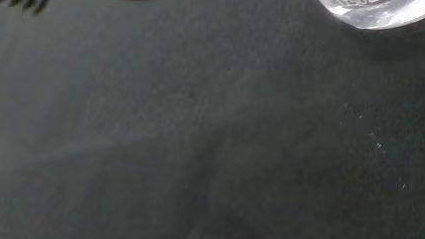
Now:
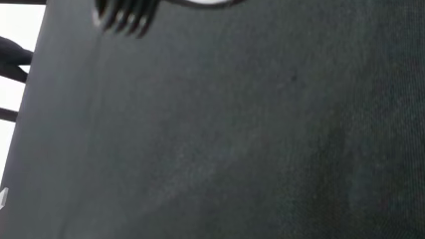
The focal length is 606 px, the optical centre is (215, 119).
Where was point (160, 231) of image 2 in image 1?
[55, 178]
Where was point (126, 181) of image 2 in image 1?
[28, 127]
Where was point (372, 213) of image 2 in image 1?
[222, 208]
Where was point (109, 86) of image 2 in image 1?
[23, 34]
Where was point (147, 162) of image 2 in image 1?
[52, 117]
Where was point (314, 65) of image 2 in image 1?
[207, 90]
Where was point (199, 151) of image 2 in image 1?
[102, 124]
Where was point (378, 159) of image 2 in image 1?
[235, 174]
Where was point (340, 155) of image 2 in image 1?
[211, 163]
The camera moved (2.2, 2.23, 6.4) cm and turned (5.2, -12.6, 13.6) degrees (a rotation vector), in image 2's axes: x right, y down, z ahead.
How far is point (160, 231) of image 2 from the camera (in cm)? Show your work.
Match in image 1: (55, 178)
Lens distortion: small
With the camera's turn undone = (55, 178) rotated by (-5.2, 12.6, -13.6) degrees = (214, 251)
Shift in x = 214 - 160 = 54 px
Pixels from centre = 214 - 215 = -1 px
Depth = (focal length · move right - pixels from centre · move ahead) / shift = (606 · 2.2 - (-1) · 6.4) / 54 = (1333.2 - (-6.4)) / 54 = 1339.6 / 54 = 24.8 cm
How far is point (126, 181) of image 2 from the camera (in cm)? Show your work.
Match in image 1: (28, 127)
Lens distortion: small
With the camera's turn undone = (28, 127) rotated by (-5.2, 12.6, -13.6) degrees = (178, 207)
Shift in x = 178 - 126 = 52 px
Pixels from centre = 178 - 215 = -37 px
Depth = (focal length · move right - pixels from centre · move ahead) / shift = (606 · 2.2 - (-37) · 6.4) / 52 = (1333.2 - (-236.8)) / 52 = 1570 / 52 = 30.2 cm
